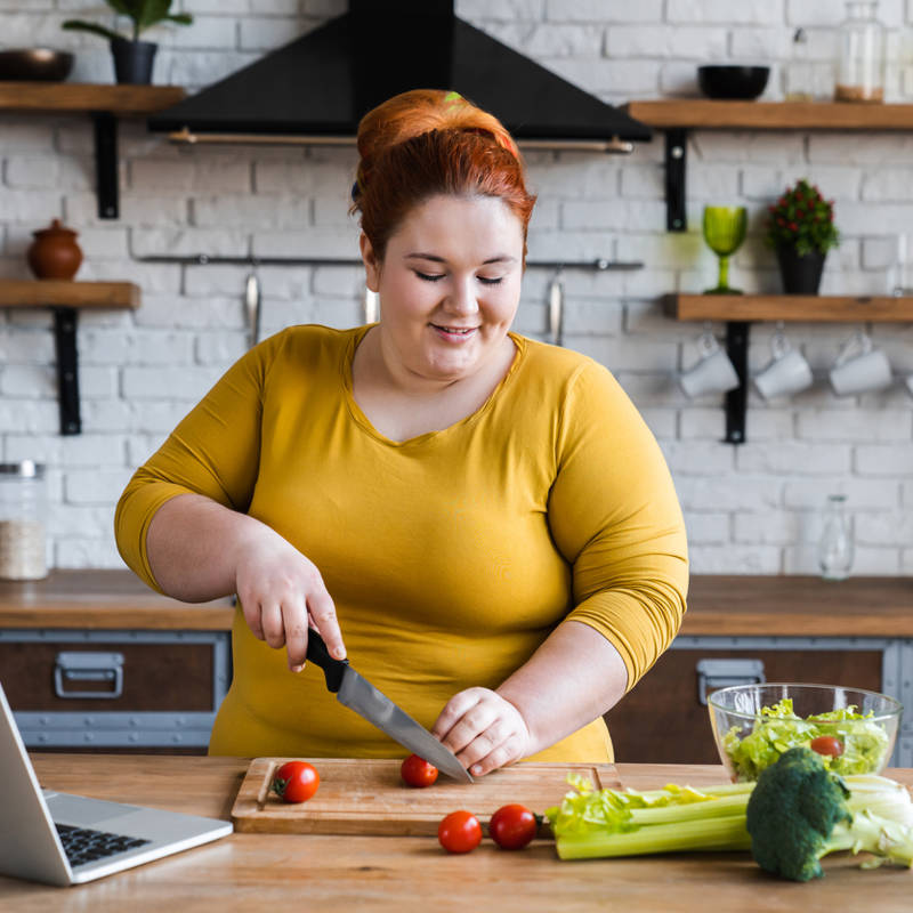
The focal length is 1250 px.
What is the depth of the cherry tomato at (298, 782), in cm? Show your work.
Endpoints: (271, 782), (319, 782)
True span ~ 4.6 cm
Span in pixels = 319 - 271 = 48 px
Distance from the camera = focal length * true span / span in pixels = 1250 * 4.6 / 48 = 119.8 cm
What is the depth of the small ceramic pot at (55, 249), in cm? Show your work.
Endpoints: (55, 218), (55, 280)
True span ~ 14.0 cm
Span in pixels = 280 - 218 = 62 px
Distance from the camera = focal length * true span / span in pixels = 1250 * 14.0 / 62 = 282.3 cm
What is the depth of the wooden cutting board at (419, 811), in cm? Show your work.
Endpoints: (245, 775), (620, 785)
True span ~ 36.2 cm
Span in pixels = sqrt((620 - 245)**2 + (785 - 775)**2) = 375 px
Distance from the camera = focal length * true span / span in pixels = 1250 * 36.2 / 375 = 120.7 cm
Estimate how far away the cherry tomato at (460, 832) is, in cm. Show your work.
Endpoints: (437, 832), (482, 832)
True span ~ 3.9 cm
Span in pixels = 482 - 437 = 45 px
Distance from the camera = focal length * true span / span in pixels = 1250 * 3.9 / 45 = 108.3 cm
